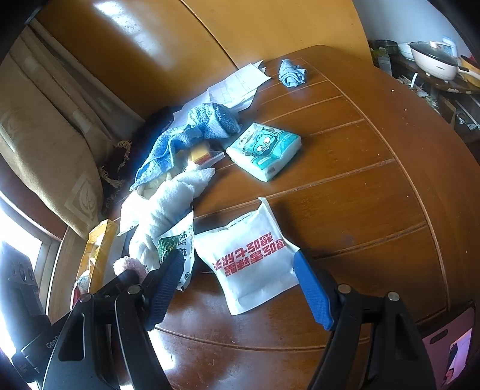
Prompt: Is the 0.03 m finger gap wide enough to fit the teal packet at (x=264, y=149)?
A. No
B. Yes
Response: A

Prompt: On the screen, to get to the teal packet at (x=264, y=149), which vertical direction does the blue cloth at (x=290, y=75) need to take?
A. down
B. up
Response: A

